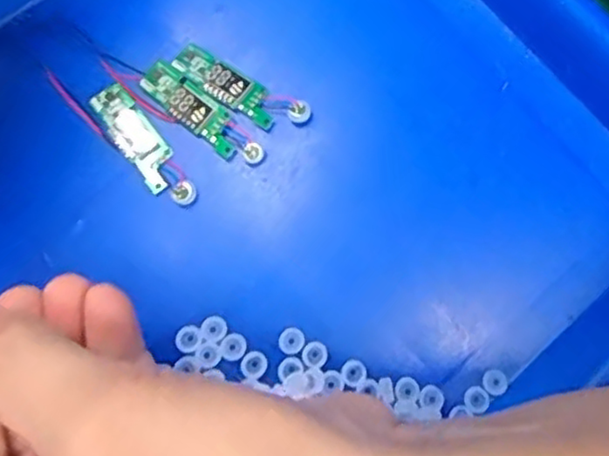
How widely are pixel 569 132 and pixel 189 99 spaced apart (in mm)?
141

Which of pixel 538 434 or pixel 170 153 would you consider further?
pixel 170 153

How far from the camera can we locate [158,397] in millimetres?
132

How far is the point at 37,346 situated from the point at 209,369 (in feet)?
0.266

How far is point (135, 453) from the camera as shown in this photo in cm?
12.7

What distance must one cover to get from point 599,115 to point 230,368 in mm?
159

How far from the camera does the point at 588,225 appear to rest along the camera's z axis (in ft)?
0.735

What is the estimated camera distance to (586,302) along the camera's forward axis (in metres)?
0.212

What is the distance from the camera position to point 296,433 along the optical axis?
130 millimetres

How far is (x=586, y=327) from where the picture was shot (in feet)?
0.679

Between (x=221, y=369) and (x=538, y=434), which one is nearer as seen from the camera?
(x=538, y=434)

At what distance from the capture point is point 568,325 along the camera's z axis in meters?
0.213

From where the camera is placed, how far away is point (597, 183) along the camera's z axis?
22.7 centimetres

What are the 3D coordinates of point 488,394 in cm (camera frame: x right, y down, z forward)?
(5.9, 5.2, 21.2)

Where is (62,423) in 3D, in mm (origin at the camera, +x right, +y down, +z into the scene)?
(-42, 34, 133)

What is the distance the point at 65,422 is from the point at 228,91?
12.7cm

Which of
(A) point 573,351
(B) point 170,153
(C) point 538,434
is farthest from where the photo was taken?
(B) point 170,153

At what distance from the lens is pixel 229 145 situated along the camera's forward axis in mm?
230

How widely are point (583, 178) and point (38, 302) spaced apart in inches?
7.05

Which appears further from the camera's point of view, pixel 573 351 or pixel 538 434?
pixel 573 351

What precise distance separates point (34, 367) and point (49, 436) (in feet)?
0.049

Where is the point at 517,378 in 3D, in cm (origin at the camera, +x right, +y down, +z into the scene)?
(6.9, 4.8, 21.1)

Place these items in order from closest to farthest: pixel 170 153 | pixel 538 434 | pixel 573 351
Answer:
pixel 538 434 < pixel 573 351 < pixel 170 153
